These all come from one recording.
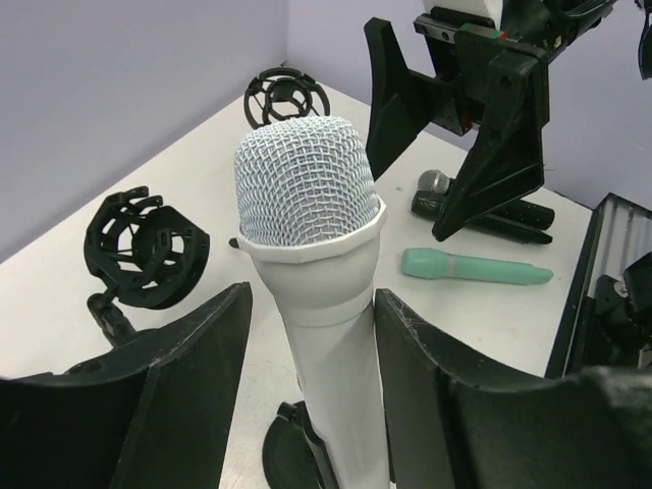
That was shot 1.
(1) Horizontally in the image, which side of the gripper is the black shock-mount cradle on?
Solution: Left
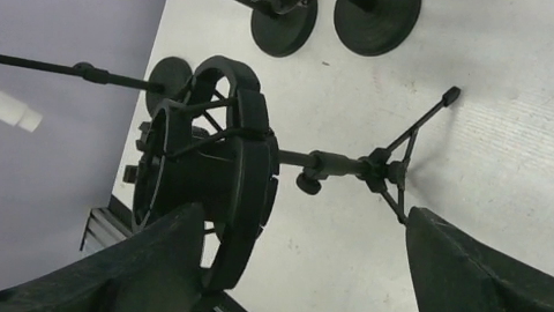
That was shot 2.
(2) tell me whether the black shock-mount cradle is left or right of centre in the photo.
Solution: Right
